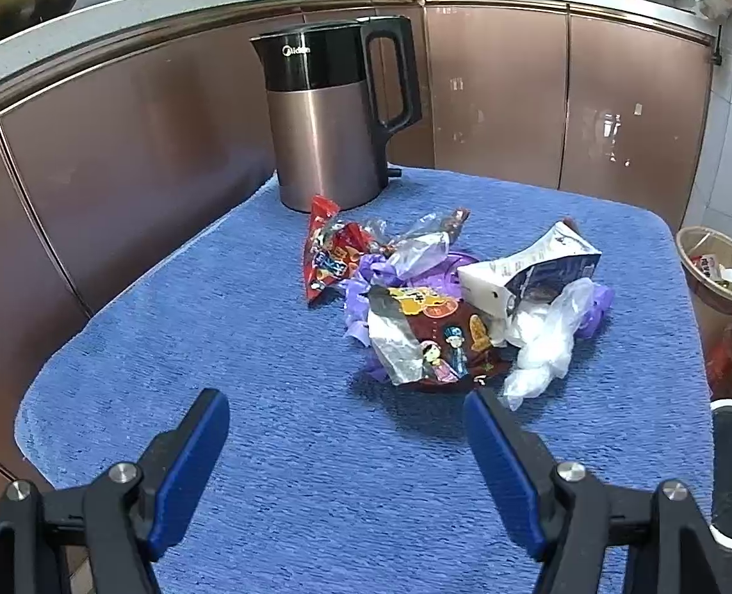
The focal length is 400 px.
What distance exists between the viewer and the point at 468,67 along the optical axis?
1036mm

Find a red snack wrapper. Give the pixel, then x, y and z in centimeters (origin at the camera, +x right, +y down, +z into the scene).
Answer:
[330, 257], at (-3.2, -3.5, 35.0)

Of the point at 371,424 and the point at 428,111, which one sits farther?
the point at 428,111

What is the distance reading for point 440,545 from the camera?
0.188 metres

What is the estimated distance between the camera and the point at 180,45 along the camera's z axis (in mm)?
418

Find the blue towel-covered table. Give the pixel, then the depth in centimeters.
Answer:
(237, 369), 30.7 centimeters

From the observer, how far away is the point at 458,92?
1.110m

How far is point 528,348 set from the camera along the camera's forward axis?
260 mm

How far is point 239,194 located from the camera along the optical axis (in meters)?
0.612

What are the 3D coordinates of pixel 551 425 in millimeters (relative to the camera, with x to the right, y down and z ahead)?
(127, 88, 238)

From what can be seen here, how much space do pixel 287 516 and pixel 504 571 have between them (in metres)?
0.133

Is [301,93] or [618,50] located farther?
[618,50]

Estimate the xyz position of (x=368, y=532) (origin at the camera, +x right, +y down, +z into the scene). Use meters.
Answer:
(0.003, 0.138, 0.200)

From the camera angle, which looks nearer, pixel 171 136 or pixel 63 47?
pixel 63 47

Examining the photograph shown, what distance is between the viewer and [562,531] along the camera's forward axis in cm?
5.9

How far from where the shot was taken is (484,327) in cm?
27.9

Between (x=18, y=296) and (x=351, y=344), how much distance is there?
15.35 inches

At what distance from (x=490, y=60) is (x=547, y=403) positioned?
1.106m

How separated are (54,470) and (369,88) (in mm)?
530

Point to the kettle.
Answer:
(330, 113)
